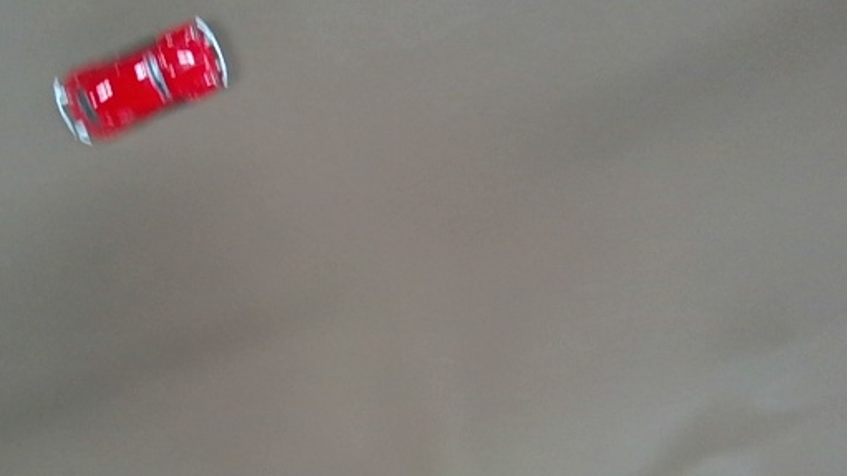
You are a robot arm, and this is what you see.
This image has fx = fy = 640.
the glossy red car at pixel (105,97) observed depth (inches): 17.1
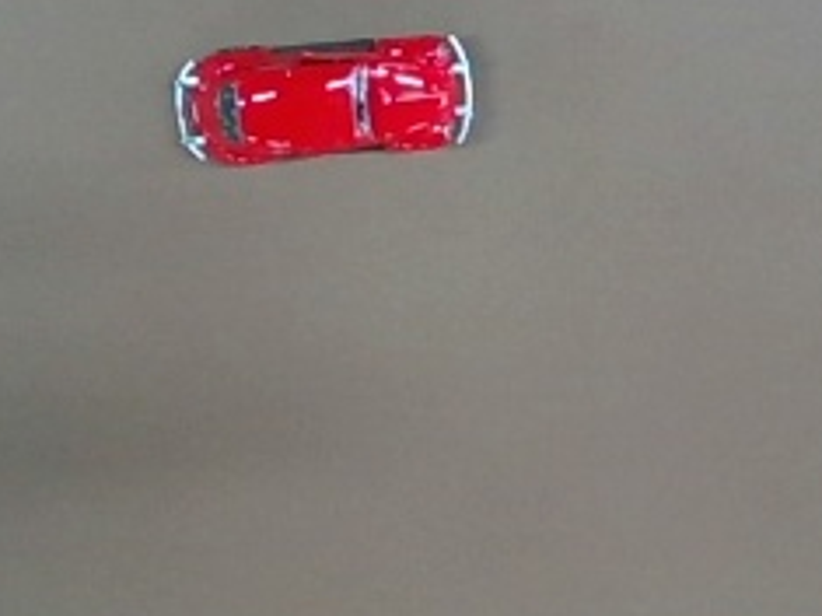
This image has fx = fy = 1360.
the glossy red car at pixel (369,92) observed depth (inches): 20.6
